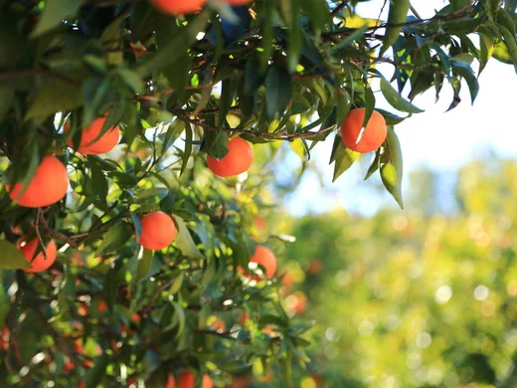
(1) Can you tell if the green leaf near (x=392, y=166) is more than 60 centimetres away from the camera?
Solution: Yes.
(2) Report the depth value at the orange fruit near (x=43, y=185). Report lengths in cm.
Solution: 122.8 centimetres.
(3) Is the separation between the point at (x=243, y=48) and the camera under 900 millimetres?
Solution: No.
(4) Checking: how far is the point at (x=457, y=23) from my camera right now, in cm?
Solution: 133.0 centimetres.
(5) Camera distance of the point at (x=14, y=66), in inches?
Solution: 43.1 inches.
